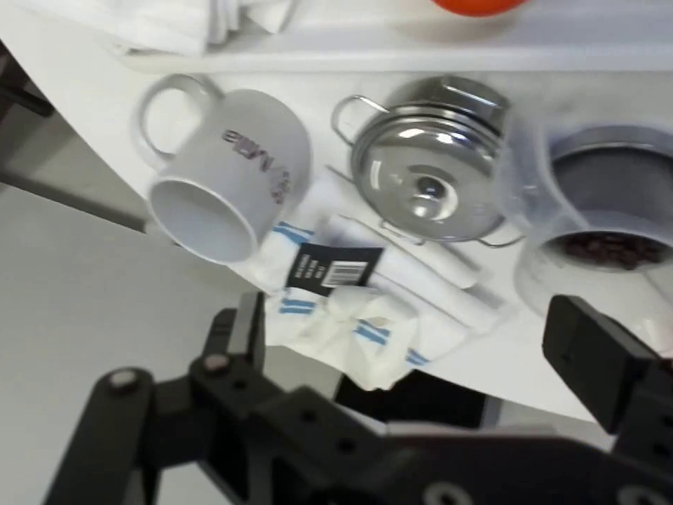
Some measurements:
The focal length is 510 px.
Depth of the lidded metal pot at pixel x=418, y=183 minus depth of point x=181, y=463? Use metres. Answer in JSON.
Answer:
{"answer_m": 0.182}
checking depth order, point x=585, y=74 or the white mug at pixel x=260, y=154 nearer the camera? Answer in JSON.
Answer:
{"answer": "point x=585, y=74"}
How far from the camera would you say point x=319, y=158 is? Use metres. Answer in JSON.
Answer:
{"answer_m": 0.368}
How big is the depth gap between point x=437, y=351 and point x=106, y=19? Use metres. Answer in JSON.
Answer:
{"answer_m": 0.146}
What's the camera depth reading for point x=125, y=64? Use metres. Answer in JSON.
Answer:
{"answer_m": 0.351}
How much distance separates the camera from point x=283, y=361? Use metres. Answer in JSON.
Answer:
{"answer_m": 0.752}
